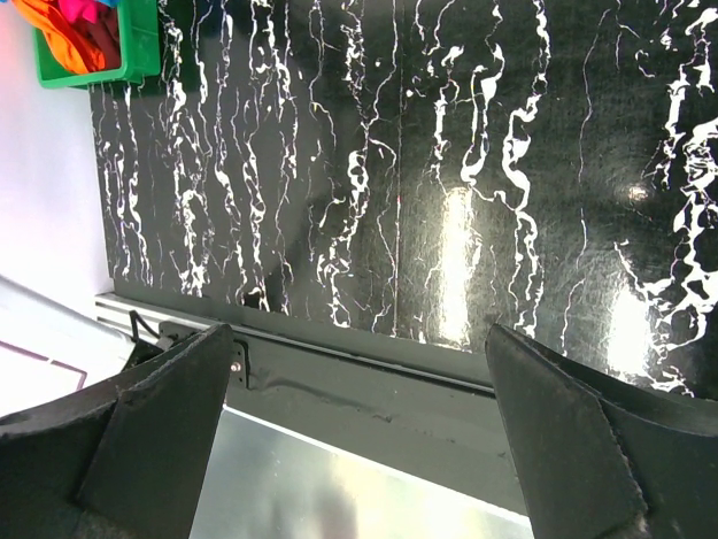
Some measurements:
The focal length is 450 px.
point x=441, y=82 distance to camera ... 43cm
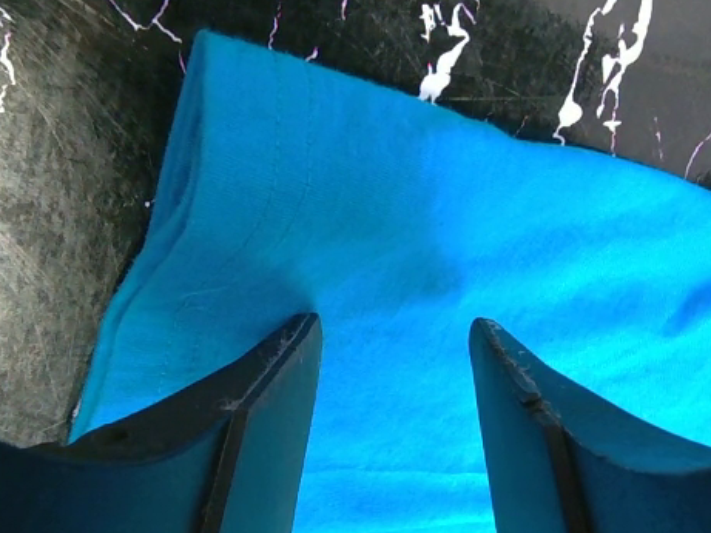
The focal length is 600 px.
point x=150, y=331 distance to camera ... 14cm
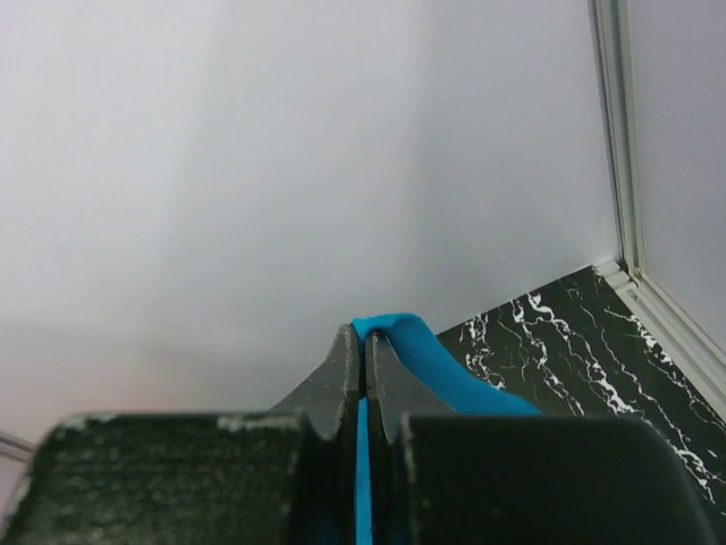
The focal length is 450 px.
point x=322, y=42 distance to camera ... 49cm
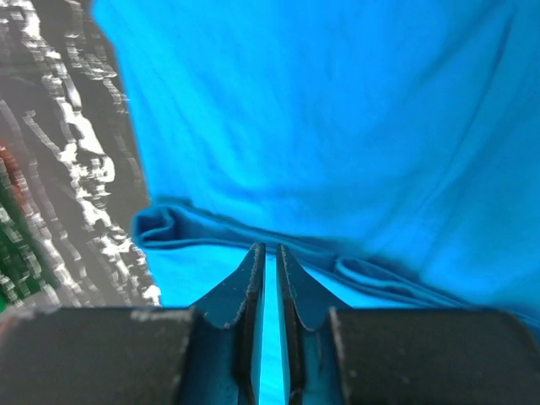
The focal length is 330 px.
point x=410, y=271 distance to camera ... 16cm
